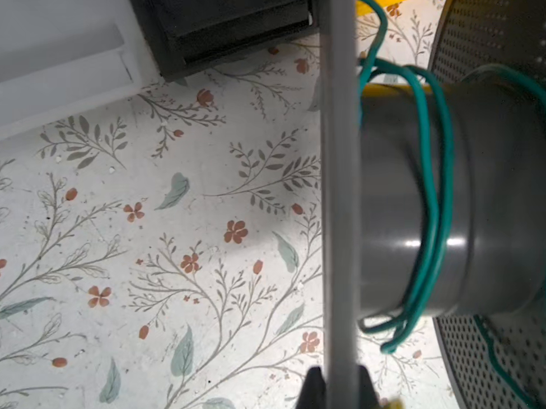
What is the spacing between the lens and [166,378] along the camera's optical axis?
28.0cm

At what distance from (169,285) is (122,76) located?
0.131 m

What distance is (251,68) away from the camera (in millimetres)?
285

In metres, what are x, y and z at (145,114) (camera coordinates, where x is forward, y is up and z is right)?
(0.276, 0.060, -0.085)

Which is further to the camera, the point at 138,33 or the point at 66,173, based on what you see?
the point at 66,173

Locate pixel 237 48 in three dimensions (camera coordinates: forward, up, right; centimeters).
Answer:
(25.1, 9.7, -2.2)

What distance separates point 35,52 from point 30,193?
0.085 metres

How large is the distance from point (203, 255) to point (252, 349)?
0.074m

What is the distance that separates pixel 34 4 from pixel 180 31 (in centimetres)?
10.4

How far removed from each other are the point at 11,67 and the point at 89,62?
7.0 centimetres

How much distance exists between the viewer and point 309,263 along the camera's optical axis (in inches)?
11.53

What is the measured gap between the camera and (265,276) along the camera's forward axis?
28.8 centimetres

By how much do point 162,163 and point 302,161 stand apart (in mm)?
100

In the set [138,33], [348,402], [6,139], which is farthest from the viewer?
[6,139]

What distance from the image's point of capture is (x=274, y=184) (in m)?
0.288

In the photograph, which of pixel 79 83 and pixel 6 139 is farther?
pixel 6 139

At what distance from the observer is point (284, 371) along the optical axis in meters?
0.290

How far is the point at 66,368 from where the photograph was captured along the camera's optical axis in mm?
272

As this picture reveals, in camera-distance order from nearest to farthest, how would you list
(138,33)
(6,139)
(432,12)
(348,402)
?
(348,402) → (138,33) → (6,139) → (432,12)

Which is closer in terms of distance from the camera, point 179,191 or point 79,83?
point 79,83

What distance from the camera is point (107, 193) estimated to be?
274 mm

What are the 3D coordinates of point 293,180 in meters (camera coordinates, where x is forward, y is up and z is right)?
(0.290, 0.018, 0.018)

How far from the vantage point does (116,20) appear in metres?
0.213
